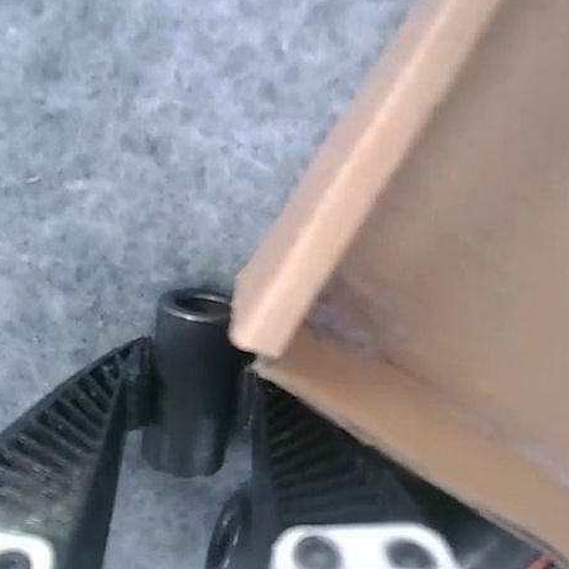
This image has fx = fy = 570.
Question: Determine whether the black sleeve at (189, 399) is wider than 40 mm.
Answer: no

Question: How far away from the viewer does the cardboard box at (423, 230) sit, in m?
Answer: 0.134 m

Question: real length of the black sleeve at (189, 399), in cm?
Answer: 4.3 cm

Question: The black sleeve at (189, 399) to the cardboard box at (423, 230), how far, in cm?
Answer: 6.7 cm

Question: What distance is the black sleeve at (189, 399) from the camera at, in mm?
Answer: 124 mm

